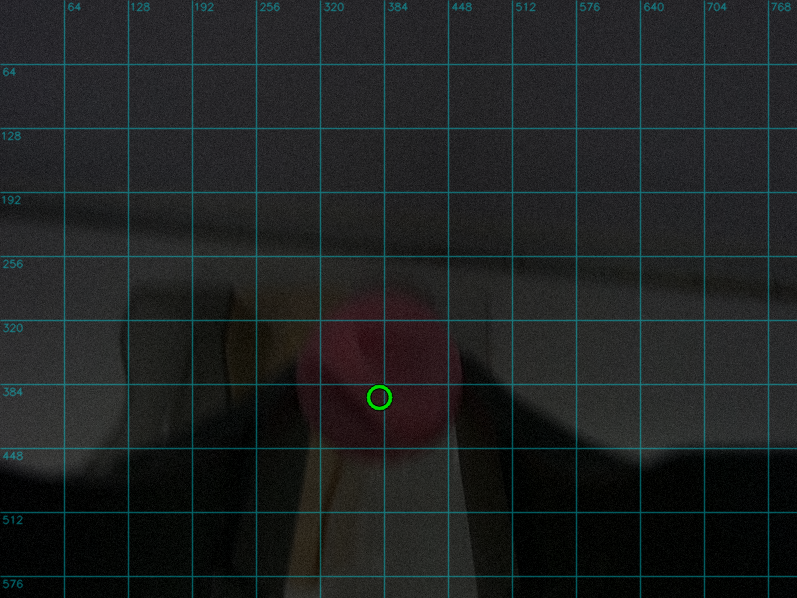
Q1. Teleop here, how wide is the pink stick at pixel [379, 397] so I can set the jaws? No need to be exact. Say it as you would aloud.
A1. Four centimetres.

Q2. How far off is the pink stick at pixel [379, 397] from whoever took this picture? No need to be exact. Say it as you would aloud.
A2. Twelve centimetres.

